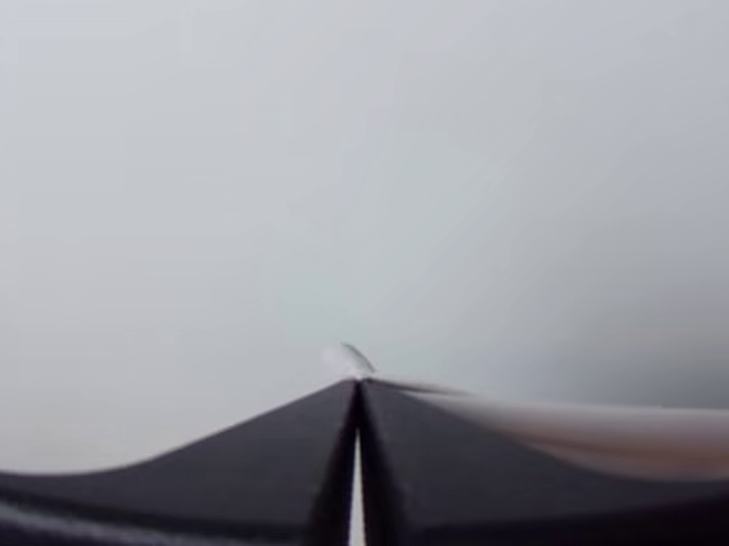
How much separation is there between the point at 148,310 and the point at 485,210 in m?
0.188

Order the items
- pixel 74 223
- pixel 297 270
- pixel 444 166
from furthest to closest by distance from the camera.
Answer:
pixel 74 223 → pixel 297 270 → pixel 444 166

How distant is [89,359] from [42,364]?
5.4cm

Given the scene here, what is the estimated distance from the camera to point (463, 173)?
225 mm

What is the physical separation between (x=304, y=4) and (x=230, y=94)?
0.053m

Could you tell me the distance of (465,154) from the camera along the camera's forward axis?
0.729 feet

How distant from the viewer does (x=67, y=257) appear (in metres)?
0.310

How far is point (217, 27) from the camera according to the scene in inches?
9.31

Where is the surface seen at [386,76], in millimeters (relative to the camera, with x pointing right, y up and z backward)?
(9, 78, -221)

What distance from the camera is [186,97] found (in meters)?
0.253

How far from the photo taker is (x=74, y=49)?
264 millimetres

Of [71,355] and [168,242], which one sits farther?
[71,355]

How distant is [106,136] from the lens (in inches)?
10.79

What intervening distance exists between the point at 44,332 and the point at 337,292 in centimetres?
21.6

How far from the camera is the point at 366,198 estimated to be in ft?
0.792

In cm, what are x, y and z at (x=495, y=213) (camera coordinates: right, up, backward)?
(5.2, 2.3, -22.5)

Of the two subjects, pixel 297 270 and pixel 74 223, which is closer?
pixel 297 270

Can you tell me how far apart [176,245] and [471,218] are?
0.147 meters

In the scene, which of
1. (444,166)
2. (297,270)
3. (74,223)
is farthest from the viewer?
(74,223)

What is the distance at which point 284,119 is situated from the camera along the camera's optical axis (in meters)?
0.241

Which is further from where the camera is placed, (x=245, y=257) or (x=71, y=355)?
(x=71, y=355)

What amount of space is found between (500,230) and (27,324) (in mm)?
309

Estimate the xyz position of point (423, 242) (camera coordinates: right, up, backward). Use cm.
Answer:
(2.4, 1.3, -23.9)
